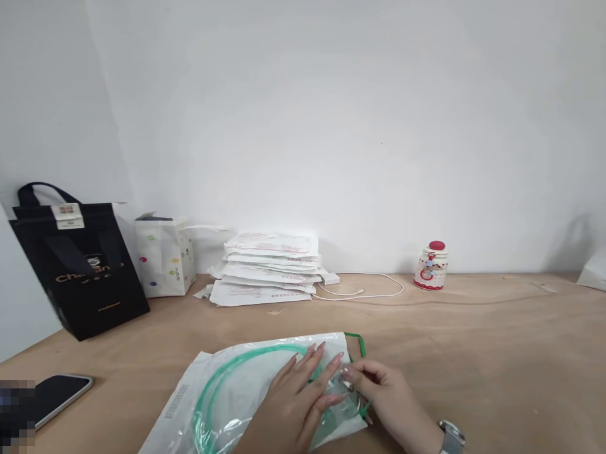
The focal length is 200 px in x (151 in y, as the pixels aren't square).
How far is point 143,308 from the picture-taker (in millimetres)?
464

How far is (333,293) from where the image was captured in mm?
546

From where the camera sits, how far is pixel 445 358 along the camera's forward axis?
1.098 ft

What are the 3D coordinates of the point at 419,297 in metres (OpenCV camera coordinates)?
(0.314, 0.252, 0.517)

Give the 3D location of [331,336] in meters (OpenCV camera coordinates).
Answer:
(0.046, 0.230, 0.313)

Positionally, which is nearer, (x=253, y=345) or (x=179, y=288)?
(x=253, y=345)

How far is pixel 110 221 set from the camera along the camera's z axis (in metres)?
0.404

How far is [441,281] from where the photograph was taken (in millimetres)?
543

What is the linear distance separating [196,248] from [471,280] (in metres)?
0.886

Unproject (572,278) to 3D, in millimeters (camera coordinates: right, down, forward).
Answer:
(904, 228, 614)

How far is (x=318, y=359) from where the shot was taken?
0.865 ft

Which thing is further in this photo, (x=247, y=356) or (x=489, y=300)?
(x=489, y=300)

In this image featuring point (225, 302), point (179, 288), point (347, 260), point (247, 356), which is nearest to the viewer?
point (247, 356)

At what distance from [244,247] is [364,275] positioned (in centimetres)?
41.6

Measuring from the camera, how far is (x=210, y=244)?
60.9 cm

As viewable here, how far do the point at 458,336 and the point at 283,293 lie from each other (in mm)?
395

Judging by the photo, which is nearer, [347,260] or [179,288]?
[179,288]

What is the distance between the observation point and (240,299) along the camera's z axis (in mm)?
498

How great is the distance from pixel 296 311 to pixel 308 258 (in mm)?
167

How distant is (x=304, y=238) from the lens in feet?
1.842

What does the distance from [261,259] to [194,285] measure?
10.20 inches

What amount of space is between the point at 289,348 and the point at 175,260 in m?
0.386

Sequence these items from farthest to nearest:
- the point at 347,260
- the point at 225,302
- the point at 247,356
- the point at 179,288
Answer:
the point at 347,260 → the point at 179,288 → the point at 225,302 → the point at 247,356
